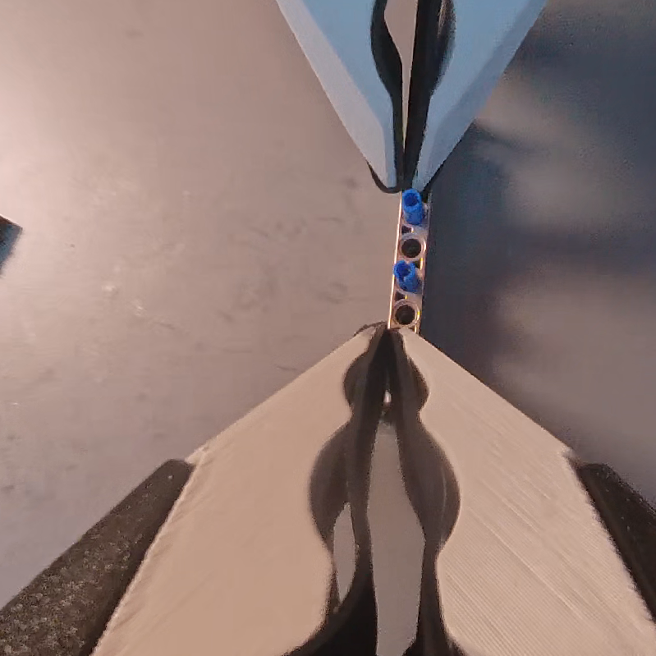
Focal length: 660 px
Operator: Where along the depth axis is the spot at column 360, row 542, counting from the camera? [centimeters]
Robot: I'd estimate 15.3 cm.
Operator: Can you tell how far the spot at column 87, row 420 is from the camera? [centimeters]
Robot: Approximately 18.4 cm.
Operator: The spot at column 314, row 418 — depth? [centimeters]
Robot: Estimated at 10.6 cm.
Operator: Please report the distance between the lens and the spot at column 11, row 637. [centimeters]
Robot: It's 7.2 cm away.
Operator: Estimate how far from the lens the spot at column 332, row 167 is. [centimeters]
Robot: 18.4 cm.
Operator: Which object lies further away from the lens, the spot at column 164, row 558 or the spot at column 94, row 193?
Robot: My answer is the spot at column 94, row 193.
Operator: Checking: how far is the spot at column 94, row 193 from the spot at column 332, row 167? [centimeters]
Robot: Estimated: 6.7 cm.
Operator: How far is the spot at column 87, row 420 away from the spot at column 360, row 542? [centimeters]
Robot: 8.2 cm or so.
